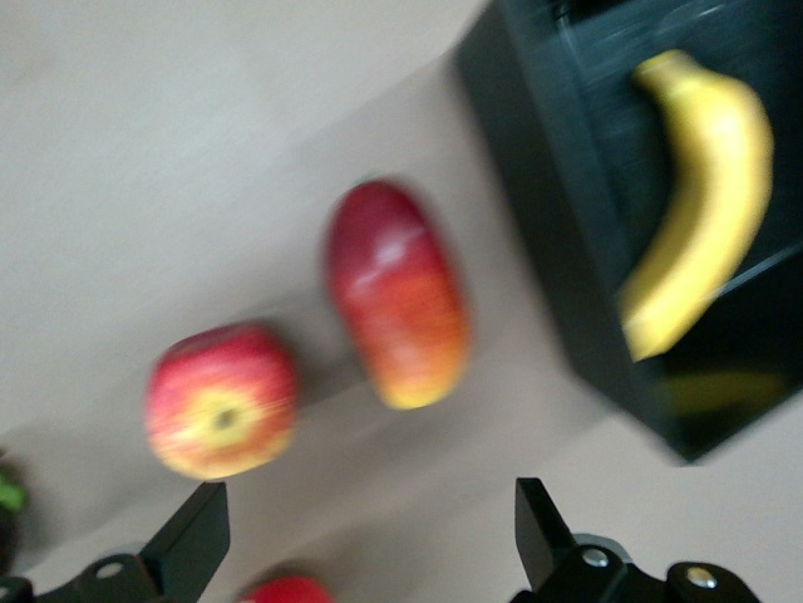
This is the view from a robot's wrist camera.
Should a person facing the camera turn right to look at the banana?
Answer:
No
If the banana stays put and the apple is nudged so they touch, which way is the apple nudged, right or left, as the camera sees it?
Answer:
Right
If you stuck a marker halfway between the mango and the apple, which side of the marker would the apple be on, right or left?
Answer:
Left
